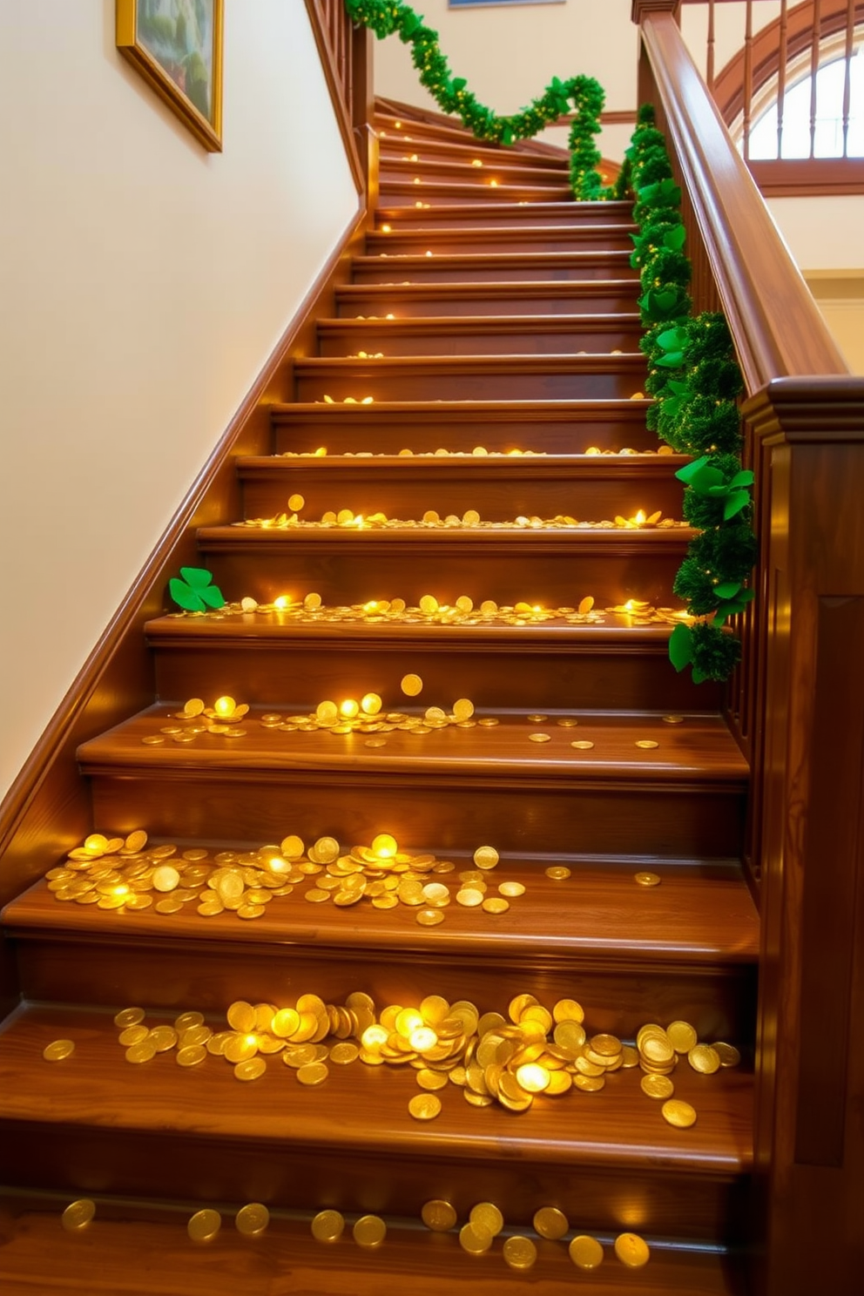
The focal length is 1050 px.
From the viewpoint of this photo, the stair riser at x=372, y=975 is 1.64 m away.
From the viewpoint of this photo, the stair tread at x=441, y=752 is 1.84 m away.
From the viewpoint of this photo, the wooden step at x=435, y=783 is 1.81 m away.
